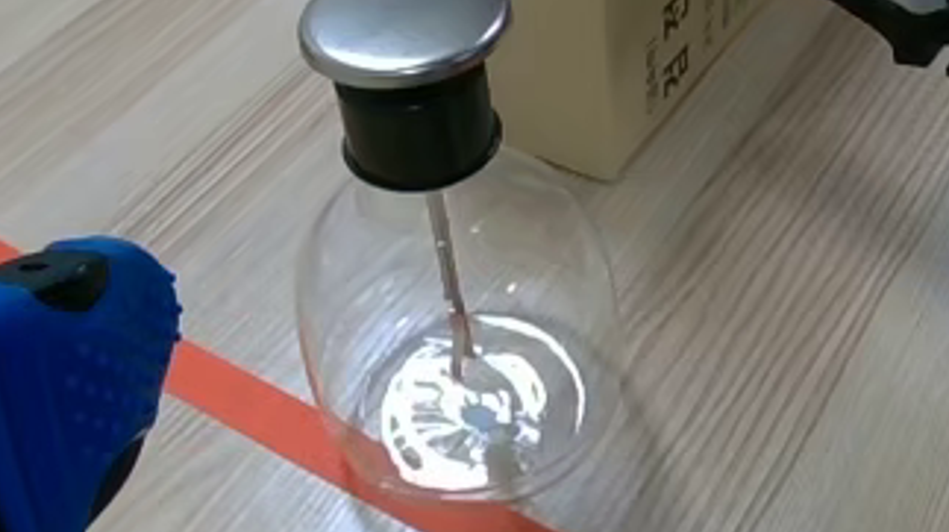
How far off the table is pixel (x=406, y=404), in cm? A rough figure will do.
approx. 4 cm

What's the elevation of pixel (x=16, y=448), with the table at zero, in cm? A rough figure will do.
approx. 23 cm

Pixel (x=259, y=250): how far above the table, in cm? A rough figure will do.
approx. 0 cm

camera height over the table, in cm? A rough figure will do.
approx. 31 cm

